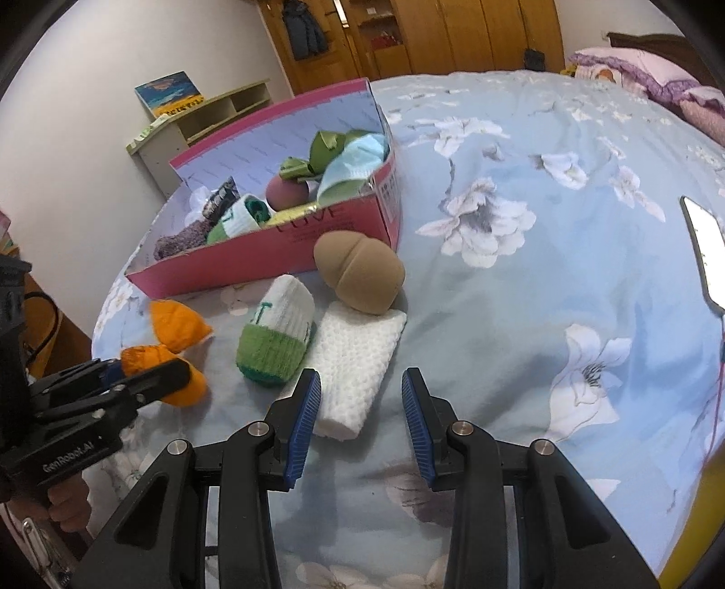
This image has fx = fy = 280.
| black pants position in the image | Black pants not visible |
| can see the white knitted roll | YES |
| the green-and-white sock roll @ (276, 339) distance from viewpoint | 13 centimeters |
